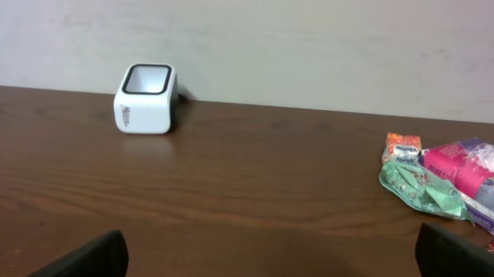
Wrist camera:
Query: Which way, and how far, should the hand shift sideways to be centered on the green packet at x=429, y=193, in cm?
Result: right 18.8 centimetres
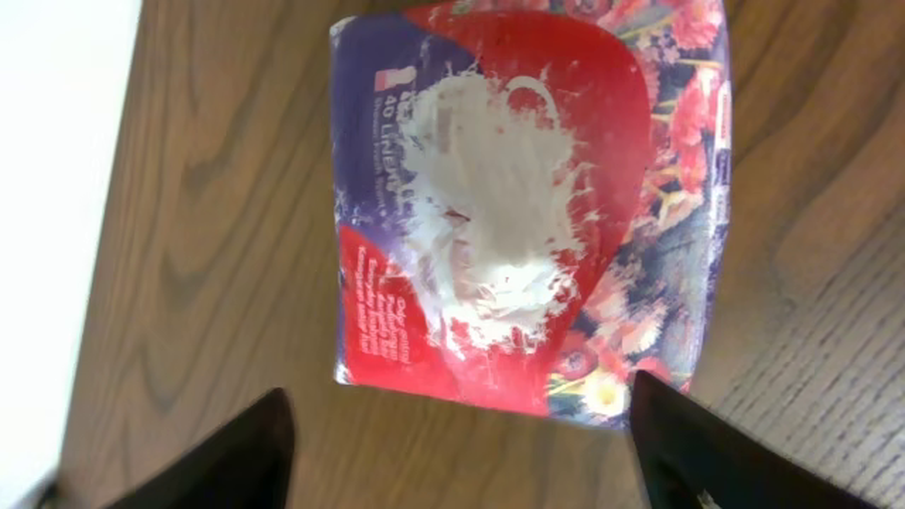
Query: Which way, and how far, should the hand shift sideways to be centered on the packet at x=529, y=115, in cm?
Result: right 2.1 centimetres
